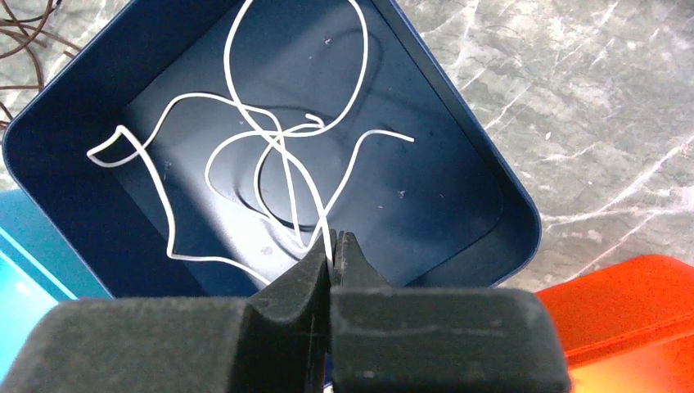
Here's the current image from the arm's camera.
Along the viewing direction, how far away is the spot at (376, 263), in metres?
0.210 metres

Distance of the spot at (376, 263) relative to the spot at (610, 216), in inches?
5.2 inches

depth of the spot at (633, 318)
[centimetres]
15.7 centimetres

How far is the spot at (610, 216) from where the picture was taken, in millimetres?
193 millimetres

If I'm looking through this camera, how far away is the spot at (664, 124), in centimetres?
18.2 centimetres

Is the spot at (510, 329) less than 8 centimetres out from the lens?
Yep

